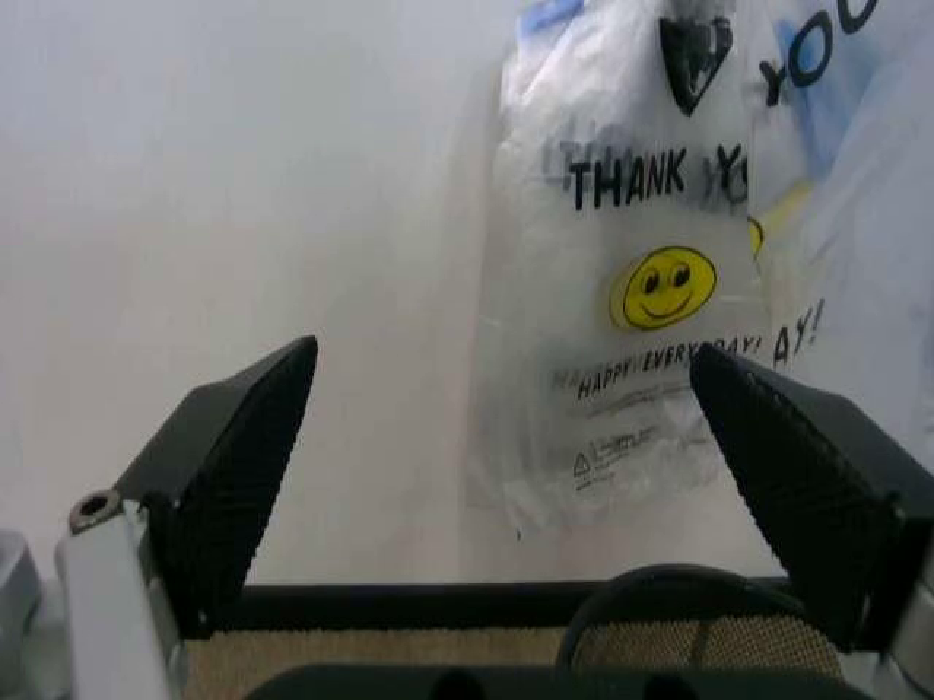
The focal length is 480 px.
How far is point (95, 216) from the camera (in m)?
0.42
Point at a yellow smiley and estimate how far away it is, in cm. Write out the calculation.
Position in the image: (673, 280)
Edges: (645, 257), (677, 321)
Span in the image = sqrt((677 - 645)^2 + (321 - 257)^2) = 72 px
Physical span ≈ 6.9 cm
Depth = focal length * physical span / span in the image = 480 * 6.9 / 72 = 46.0 cm
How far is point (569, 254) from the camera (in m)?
0.41
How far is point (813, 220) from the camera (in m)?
0.46
